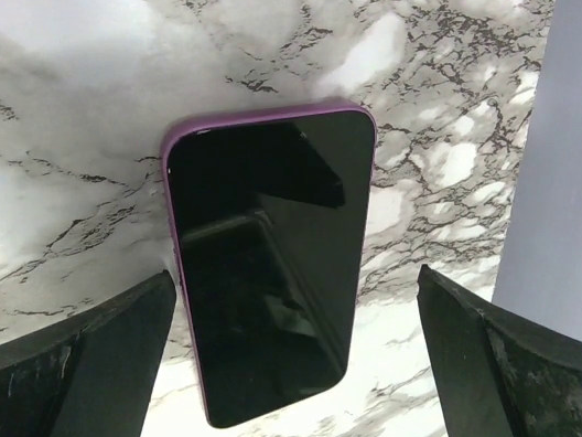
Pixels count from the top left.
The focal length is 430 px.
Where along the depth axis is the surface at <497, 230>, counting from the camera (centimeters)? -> 23.0
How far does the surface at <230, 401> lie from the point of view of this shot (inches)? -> 7.5
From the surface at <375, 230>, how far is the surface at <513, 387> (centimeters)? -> 11.7
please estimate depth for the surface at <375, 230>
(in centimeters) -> 18.8
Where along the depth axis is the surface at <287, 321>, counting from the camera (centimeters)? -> 18.0
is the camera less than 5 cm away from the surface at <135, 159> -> No.
